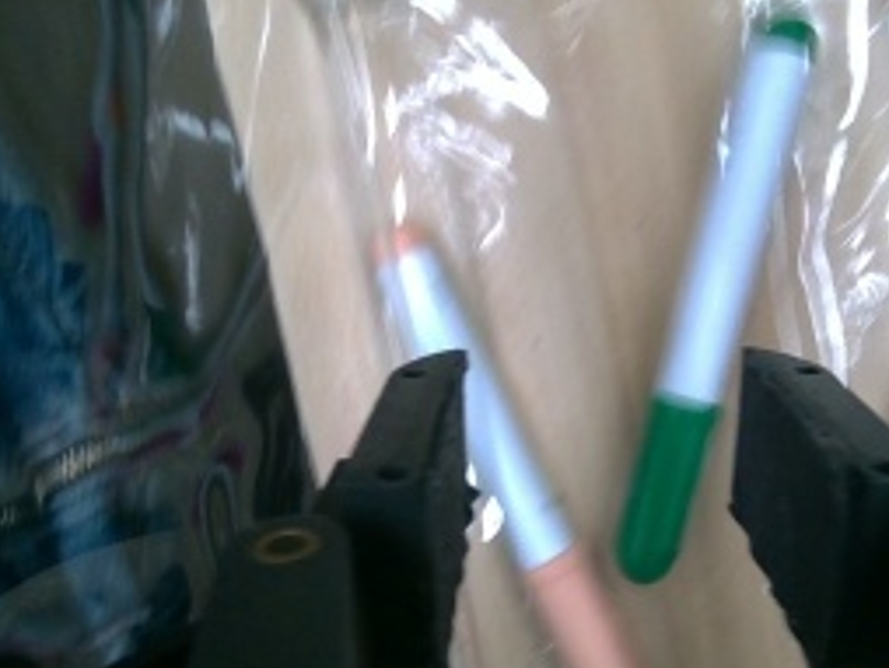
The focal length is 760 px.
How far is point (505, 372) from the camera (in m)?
0.20
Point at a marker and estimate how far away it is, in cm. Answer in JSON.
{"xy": [712, 306], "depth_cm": 17.5}
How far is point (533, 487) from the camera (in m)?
0.19
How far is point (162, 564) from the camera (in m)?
0.23
